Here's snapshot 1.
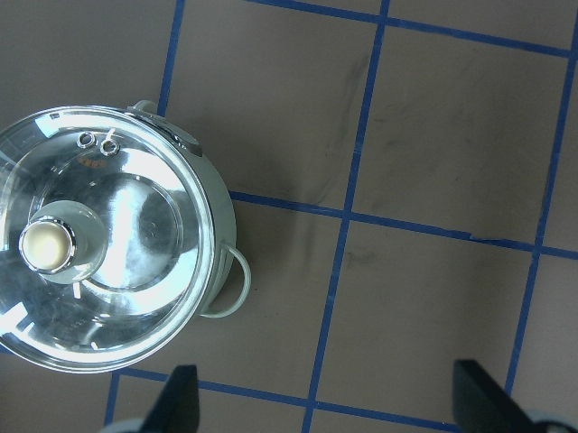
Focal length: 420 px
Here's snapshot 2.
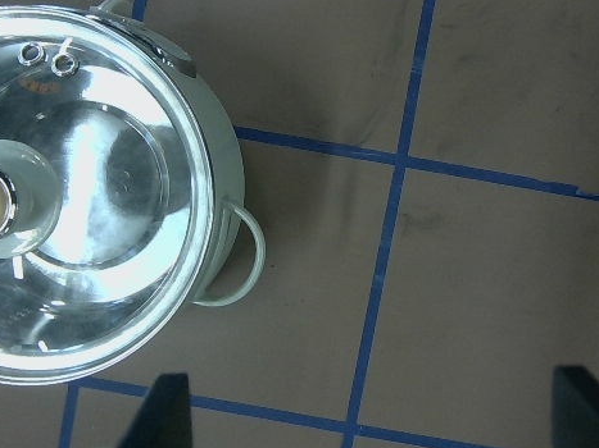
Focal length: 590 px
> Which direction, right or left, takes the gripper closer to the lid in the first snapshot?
left
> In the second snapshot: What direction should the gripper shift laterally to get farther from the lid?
right
